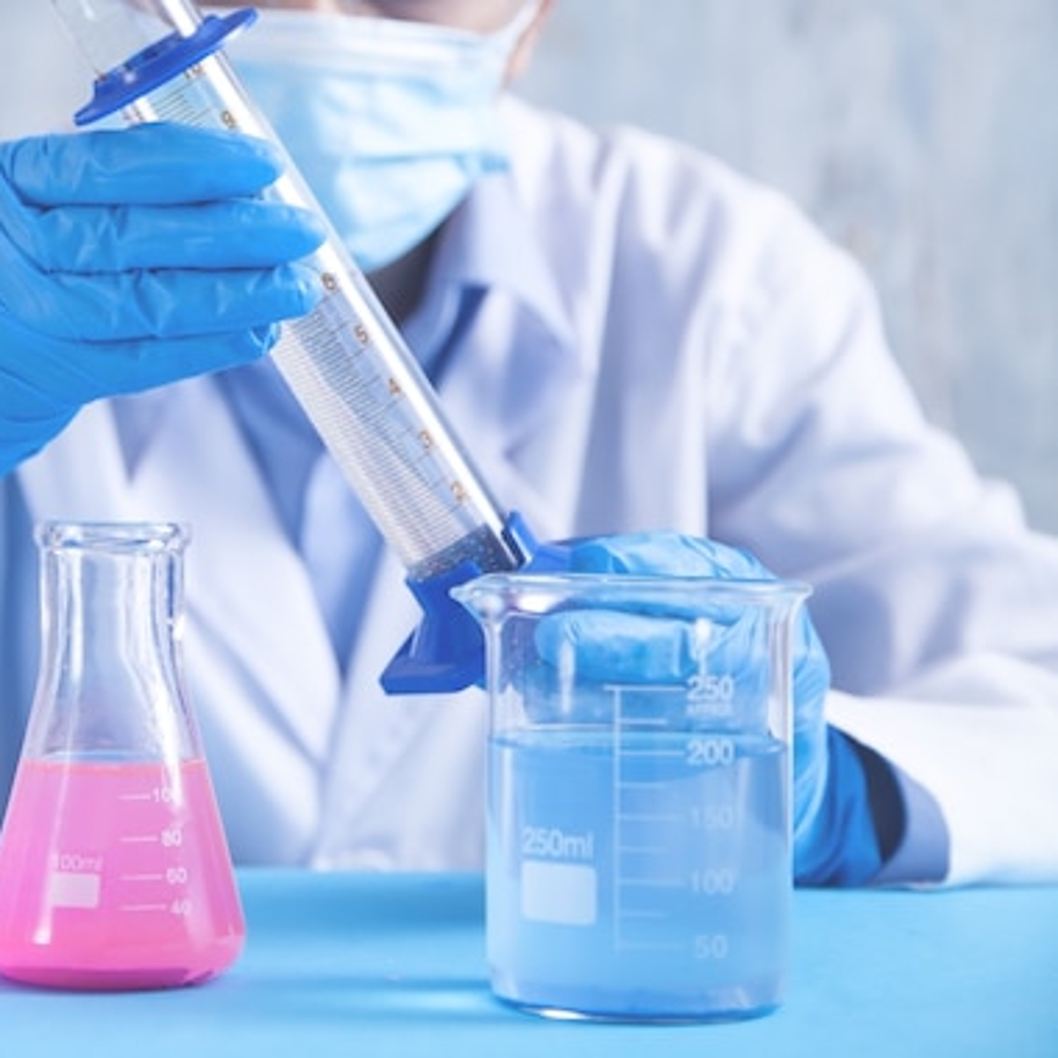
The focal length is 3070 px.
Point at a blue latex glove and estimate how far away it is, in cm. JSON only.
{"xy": [57, 302], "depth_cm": 82.7}
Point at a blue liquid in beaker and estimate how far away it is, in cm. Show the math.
Position in the image: (638, 872)
Opposite edges: (488, 842), (789, 906)
Size in the image = √((789 - 488)² + (906 - 842)²) = 308 px
Real size ≈ 6.8 cm
Distance from the camera = focal length · real size / size in the image = 3070 · 6.8 / 308 = 67.8 cm
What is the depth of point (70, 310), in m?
0.825
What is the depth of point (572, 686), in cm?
68.4
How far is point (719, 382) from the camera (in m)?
1.166
